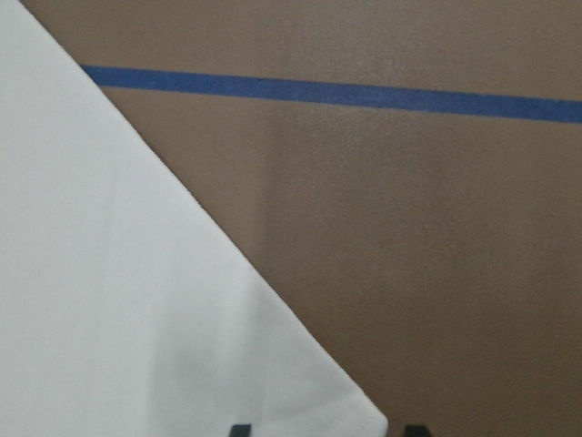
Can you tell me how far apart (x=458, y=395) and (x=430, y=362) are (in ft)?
0.048

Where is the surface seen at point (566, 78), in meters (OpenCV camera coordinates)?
(0.115, -0.058, 0.175)

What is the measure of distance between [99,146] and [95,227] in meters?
0.036

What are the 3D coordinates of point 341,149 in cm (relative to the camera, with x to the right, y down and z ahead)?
(2.1, -2.8, 17.6)

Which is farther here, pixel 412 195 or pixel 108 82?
pixel 108 82

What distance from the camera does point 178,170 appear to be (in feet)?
0.590

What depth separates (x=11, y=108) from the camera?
19.2cm

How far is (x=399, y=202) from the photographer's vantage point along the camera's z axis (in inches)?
6.66

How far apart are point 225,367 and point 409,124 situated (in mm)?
122

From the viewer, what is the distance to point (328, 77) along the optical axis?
184 mm

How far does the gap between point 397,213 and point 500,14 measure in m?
0.102

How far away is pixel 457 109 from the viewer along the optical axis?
176 millimetres

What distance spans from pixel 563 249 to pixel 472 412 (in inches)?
2.77

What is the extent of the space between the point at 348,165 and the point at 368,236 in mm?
31

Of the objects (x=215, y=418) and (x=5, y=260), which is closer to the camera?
(x=215, y=418)

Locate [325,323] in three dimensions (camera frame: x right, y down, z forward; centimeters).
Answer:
(1.3, 4.1, 16.1)

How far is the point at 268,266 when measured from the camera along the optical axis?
0.168 meters

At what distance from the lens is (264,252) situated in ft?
0.555

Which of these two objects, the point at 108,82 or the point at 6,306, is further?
the point at 108,82

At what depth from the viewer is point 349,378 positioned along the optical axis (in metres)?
0.154

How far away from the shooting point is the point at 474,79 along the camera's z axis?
0.585 feet
